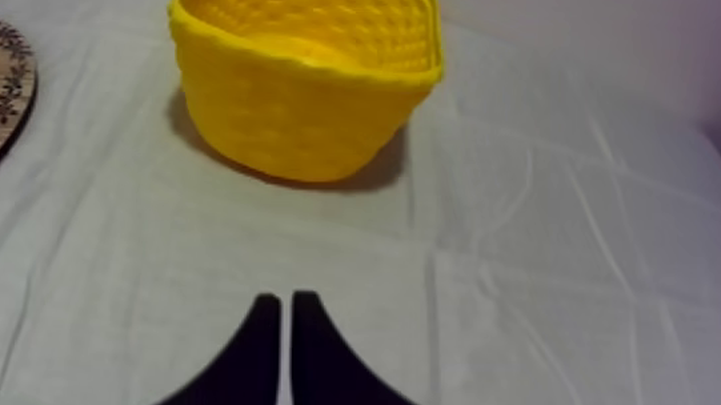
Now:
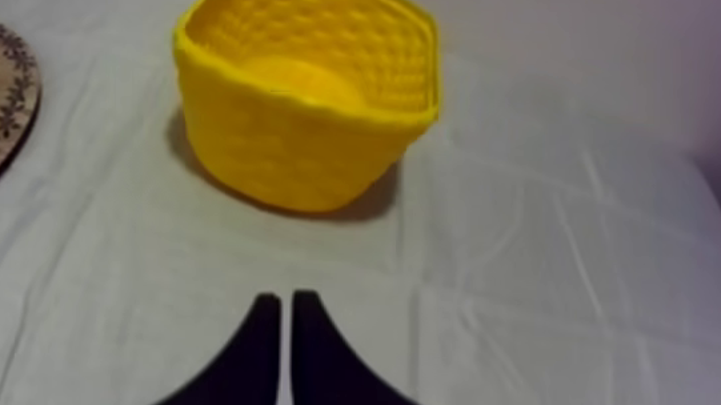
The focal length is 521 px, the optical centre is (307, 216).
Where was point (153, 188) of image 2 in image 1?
[156, 166]
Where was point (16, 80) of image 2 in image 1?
[12, 69]
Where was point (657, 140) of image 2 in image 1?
[662, 107]
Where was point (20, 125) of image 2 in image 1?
[18, 112]
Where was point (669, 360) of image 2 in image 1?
[691, 322]
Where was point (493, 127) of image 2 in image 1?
[498, 96]
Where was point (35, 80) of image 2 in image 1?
[31, 68]
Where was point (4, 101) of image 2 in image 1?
[1, 90]
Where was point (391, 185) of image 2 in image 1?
[398, 155]
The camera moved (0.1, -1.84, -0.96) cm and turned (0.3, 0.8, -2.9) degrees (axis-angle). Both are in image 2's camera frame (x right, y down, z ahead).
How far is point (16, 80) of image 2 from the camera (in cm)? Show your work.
In image 1: (12, 69)
Lens distortion: too large to triangulate
Depth by eye ≈ 37.7 cm
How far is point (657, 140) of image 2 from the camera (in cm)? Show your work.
In image 1: (662, 107)
Lens distortion: too large to triangulate
Depth by eye ≈ 66.8 cm
